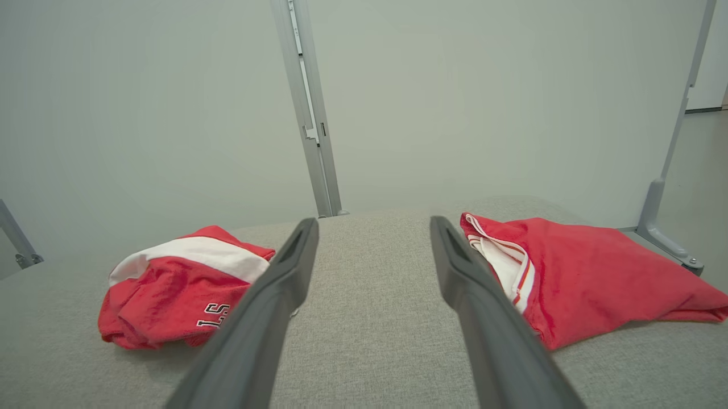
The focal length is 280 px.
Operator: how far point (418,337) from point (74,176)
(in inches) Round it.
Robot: 37 inches
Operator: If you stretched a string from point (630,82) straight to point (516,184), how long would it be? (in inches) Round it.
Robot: 13 inches
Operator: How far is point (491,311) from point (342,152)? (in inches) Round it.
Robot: 26 inches
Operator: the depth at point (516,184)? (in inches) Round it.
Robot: 29 inches
